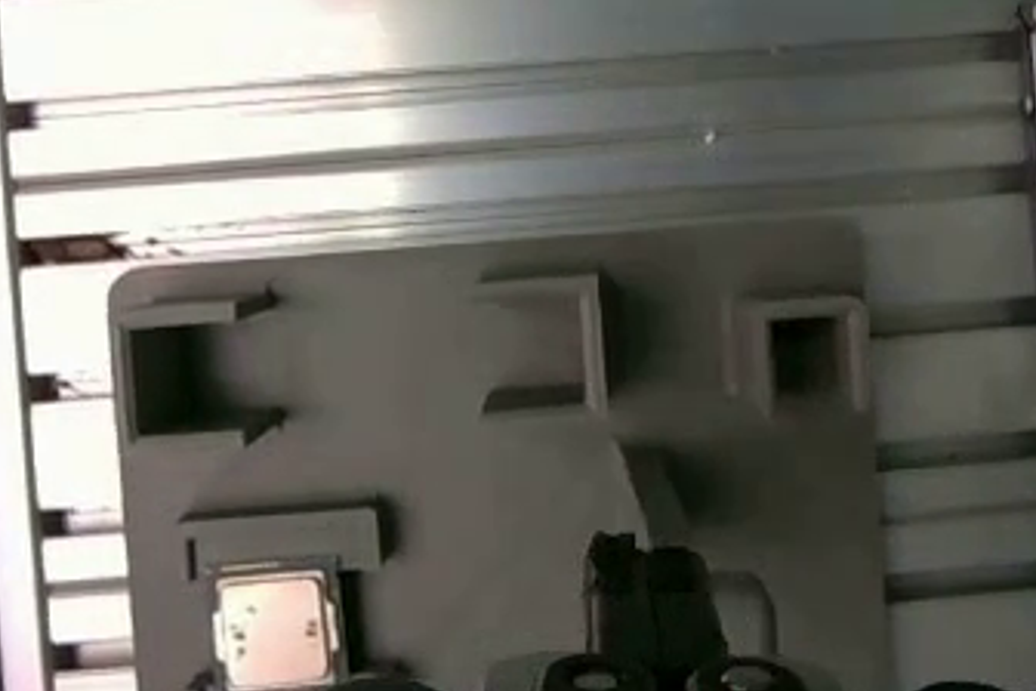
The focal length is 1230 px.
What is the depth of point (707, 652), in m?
0.132
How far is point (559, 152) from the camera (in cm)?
36.0
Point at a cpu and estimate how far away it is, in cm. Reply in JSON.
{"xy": [279, 627], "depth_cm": 34.0}
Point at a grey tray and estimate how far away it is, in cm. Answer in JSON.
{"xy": [507, 482], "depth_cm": 35.4}
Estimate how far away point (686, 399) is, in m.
0.356
